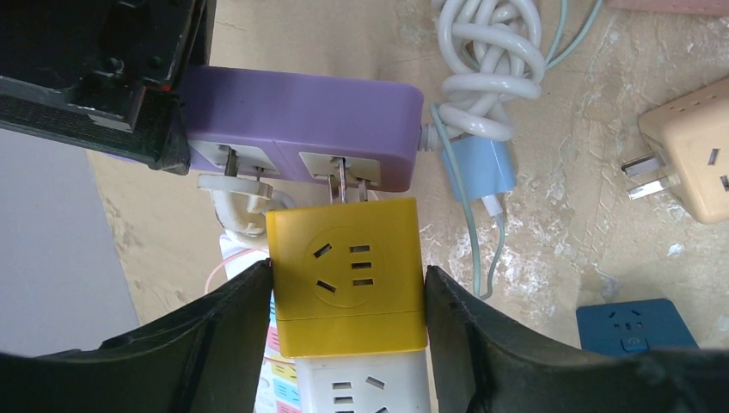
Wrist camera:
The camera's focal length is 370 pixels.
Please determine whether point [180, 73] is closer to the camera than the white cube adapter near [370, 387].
yes
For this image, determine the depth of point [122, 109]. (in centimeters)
9.2cm
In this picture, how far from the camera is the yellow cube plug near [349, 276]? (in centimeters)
13.0cm
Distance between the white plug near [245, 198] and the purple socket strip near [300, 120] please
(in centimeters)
4.5cm
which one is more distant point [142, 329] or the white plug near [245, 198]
the white plug near [245, 198]
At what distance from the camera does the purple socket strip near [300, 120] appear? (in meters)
0.141m
